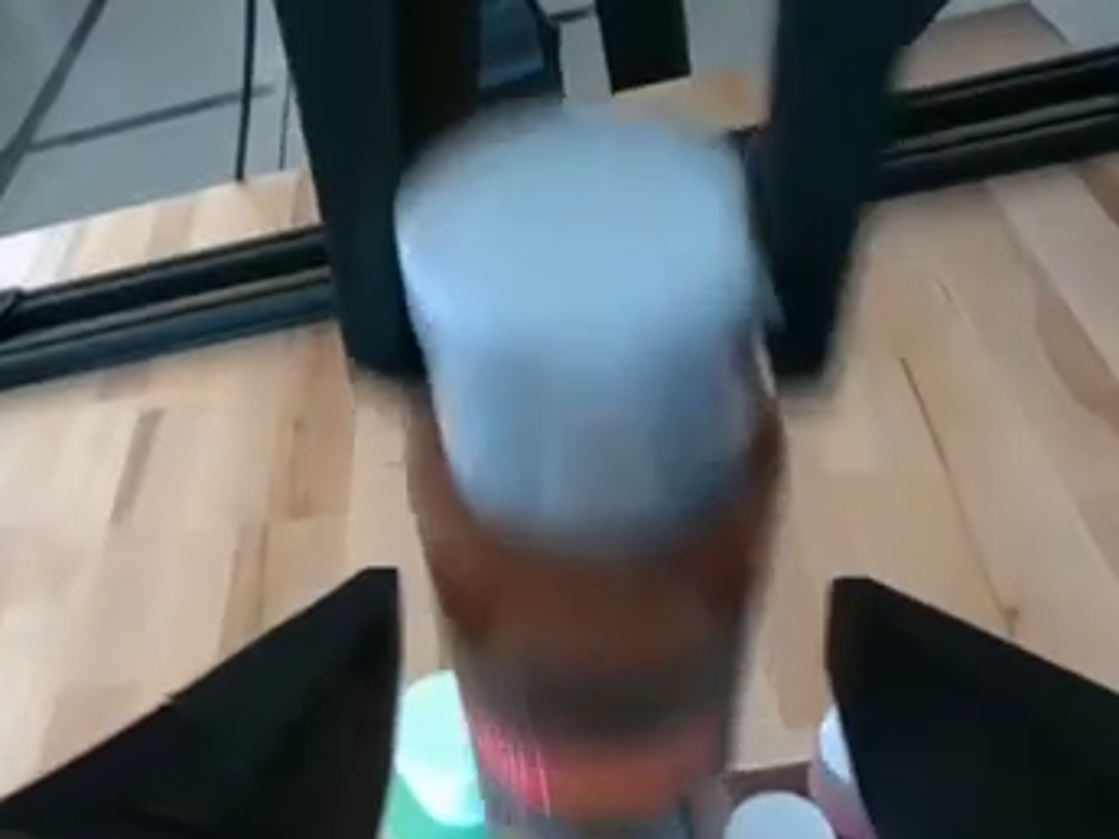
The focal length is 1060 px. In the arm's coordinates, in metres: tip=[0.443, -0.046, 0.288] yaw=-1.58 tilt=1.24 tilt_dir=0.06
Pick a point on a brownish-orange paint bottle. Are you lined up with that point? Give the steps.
Brownish-orange paint bottle: pixel (593, 424)
Where the gripper would land, going straight down: (617, 616)
Offset right in the picture ≈ 0.004 m
Offset up in the picture ≈ -0.019 m, after correcting for the viewing angle (in raw pixels, the point is above the landing spot)
Picture right, in the arm's axes = (cos(yaw), sin(yaw)) = (cos(-1.58), sin(-1.58)) = (-0.009, -1.000)
Picture up, in the arm's axes = (-sin(yaw), cos(yaw)) = (1.000, -0.009)
Move = offset right × picture right + offset up × picture up = 0.004 × (-0.009, -1.000) + (-0.019) × (1.000, -0.009) = (-0.019, -0.004) m
Goal = tip + move = (0.443, -0.046) + (-0.019, -0.004) = (0.424, -0.050) m
Distance to move = √((-0.019)² + (-0.004)²) = 0.019 m
Lined up (within 0.02 m)? 0.019 < 0.02, so yes
